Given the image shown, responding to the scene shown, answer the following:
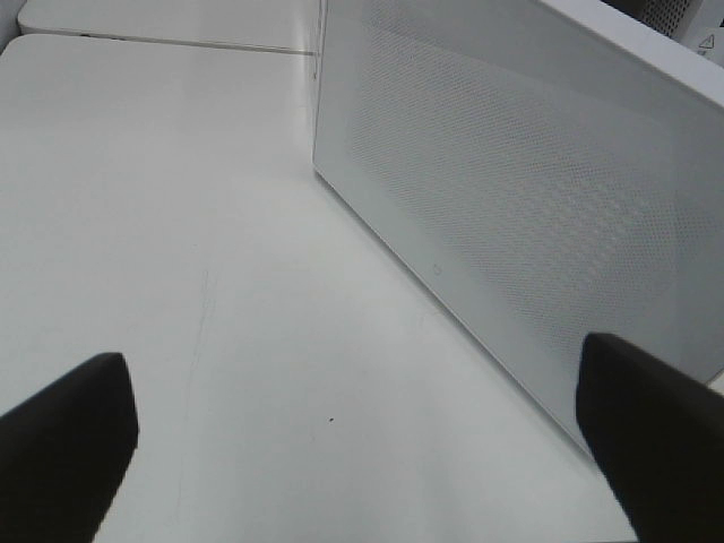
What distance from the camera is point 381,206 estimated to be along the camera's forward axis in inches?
16.22

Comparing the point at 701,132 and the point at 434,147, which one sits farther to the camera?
the point at 434,147

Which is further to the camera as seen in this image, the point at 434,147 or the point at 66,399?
the point at 434,147

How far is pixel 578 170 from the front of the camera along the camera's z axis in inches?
10.21

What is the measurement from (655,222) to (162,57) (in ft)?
1.723

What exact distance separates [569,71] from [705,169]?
2.68 inches

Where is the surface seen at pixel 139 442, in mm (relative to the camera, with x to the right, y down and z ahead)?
(-125, 111, 319)

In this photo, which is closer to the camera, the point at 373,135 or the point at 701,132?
the point at 701,132

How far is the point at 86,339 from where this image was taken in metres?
0.362

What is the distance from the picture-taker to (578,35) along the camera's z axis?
23.3 centimetres

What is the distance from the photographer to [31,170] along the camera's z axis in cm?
46.6

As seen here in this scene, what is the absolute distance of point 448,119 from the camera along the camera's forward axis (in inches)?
12.44

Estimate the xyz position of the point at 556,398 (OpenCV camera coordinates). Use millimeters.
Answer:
(119, 92, 341)

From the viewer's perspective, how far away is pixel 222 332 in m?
0.373

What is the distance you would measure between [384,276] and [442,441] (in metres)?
0.128

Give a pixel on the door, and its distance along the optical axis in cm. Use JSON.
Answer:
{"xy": [509, 204], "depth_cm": 30.4}

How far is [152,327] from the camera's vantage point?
37.1 centimetres

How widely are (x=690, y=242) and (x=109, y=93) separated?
1.688ft
